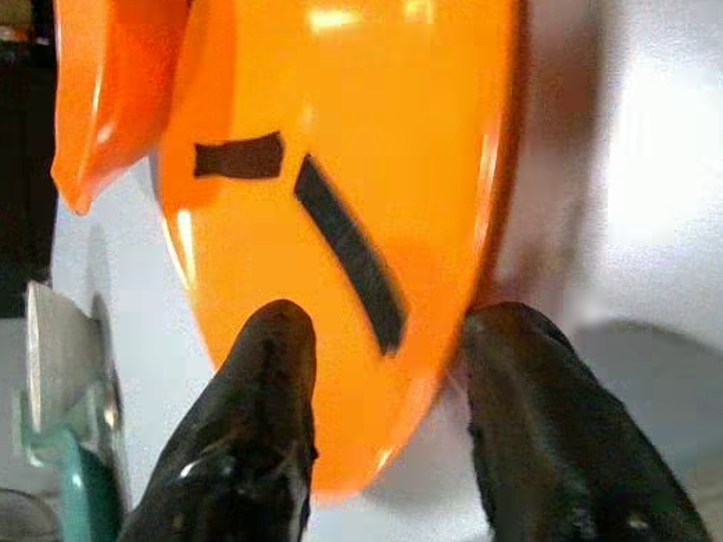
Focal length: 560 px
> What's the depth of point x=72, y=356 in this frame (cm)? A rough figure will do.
Around 53 centimeters.
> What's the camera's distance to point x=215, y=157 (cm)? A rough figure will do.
Close to 24 centimeters.
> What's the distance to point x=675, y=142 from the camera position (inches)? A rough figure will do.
Roughly 3 inches from the viewpoint.
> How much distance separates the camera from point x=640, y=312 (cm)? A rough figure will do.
9 centimeters or so.
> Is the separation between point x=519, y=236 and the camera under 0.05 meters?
no
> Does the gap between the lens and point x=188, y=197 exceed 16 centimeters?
yes
